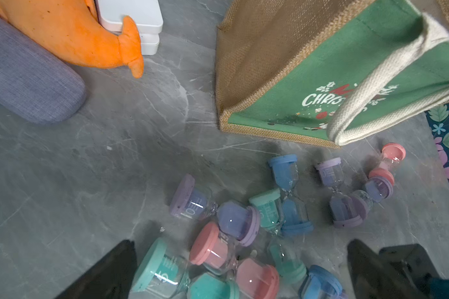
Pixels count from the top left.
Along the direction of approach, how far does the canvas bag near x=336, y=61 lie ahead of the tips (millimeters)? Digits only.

138

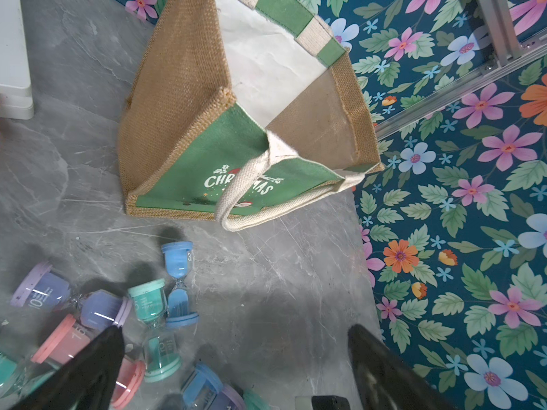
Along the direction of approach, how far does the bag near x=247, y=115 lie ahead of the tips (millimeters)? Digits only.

100

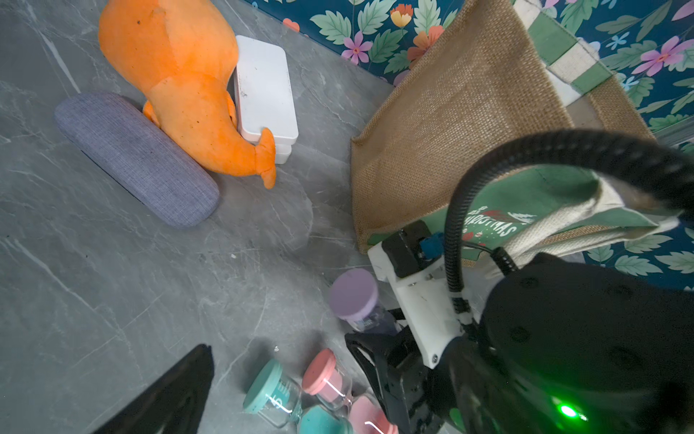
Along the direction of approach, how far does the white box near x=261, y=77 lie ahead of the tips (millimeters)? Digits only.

277

